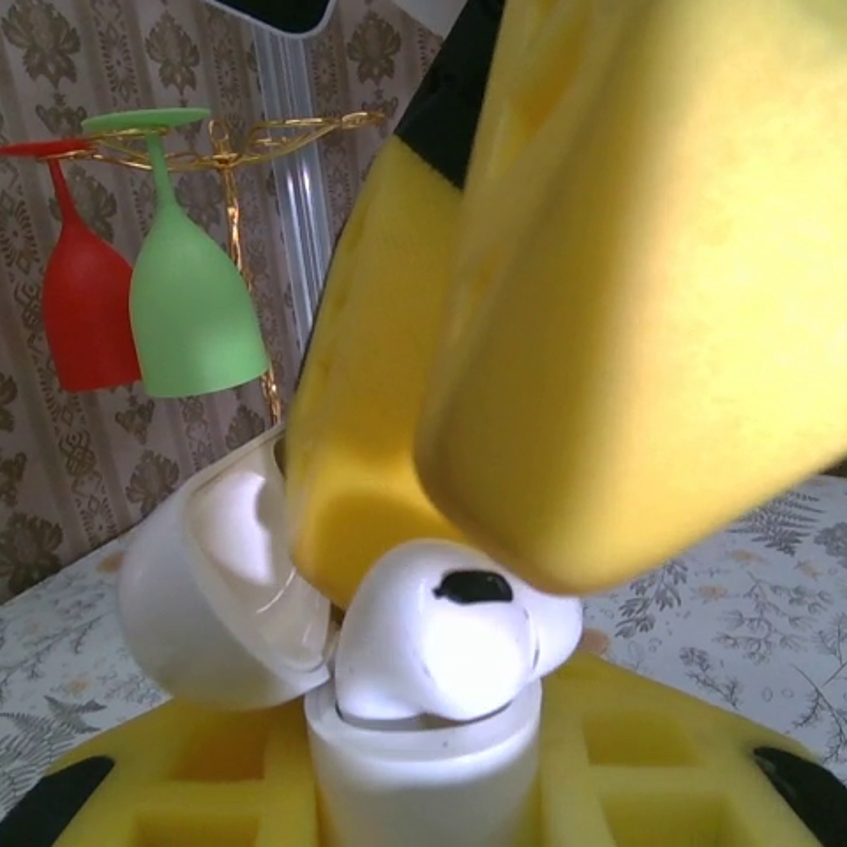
What's the camera's distance to the lid at 226,627? [cm] Roughly is fine.
5
